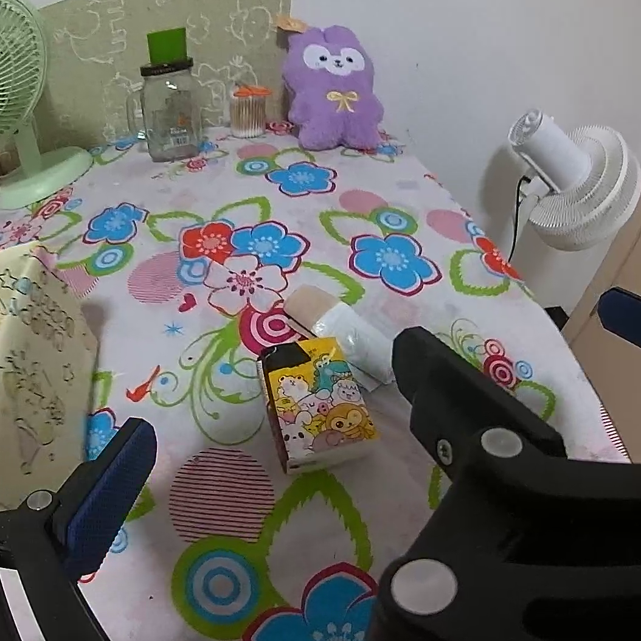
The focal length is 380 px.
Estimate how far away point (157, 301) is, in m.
0.281
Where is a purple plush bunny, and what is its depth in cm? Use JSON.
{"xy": [336, 89], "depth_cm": 45.1}
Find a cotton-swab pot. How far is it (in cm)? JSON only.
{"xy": [249, 112], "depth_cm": 49.7}
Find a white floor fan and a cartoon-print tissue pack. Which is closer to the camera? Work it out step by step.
White floor fan: pixel (575, 176), depth ≈ 52.6 cm
Cartoon-print tissue pack: pixel (316, 401), depth ≈ 20.0 cm
Comparison: 20.0 < 52.6
Answer: cartoon-print tissue pack
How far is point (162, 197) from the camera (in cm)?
39.5
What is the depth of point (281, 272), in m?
0.306
